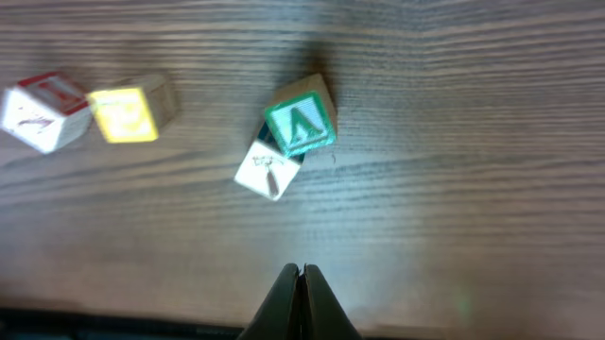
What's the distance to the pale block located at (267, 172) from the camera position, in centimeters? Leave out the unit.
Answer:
17.3
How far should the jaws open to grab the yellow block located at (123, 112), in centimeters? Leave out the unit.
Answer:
3.1
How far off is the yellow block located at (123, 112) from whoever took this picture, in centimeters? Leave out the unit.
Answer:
16.2
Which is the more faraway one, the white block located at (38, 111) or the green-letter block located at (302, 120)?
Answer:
white block
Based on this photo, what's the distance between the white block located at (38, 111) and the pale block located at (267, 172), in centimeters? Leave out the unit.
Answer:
13.1
